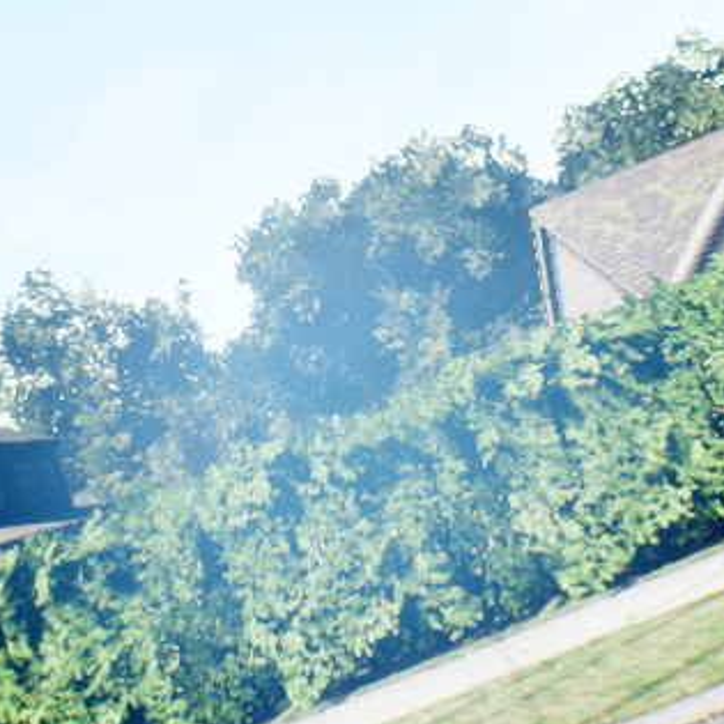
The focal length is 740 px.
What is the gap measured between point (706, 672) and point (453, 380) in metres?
4.57

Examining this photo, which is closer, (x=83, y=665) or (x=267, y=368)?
(x=83, y=665)

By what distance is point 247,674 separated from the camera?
9437 millimetres

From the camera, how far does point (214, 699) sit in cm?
957

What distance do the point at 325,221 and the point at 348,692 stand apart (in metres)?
53.4

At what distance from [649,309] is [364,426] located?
407 centimetres

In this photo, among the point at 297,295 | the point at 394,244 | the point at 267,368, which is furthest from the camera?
the point at 394,244

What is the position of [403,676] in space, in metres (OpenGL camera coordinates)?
(0.42, -3.69, -9.29)

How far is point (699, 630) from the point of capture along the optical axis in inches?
290

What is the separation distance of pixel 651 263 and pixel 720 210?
214 cm

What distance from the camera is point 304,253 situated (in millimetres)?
57467

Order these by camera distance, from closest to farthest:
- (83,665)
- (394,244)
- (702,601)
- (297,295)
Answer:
(702,601)
(83,665)
(297,295)
(394,244)

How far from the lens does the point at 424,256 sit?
2539 inches

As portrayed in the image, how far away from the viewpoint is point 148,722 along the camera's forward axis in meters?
9.71

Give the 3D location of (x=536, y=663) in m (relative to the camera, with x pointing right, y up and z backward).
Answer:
(1.72, -3.02, -8.10)

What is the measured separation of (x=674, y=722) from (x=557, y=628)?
9.26 ft

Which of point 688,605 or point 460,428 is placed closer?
point 688,605

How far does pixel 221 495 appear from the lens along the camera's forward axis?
9.81 metres

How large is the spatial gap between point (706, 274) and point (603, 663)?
5.77 meters

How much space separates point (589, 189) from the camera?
25329mm

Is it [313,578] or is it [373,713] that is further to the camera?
[313,578]

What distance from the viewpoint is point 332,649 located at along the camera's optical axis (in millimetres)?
9734

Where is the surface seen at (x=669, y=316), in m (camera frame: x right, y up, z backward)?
(3.93, 0.66, -10.00)
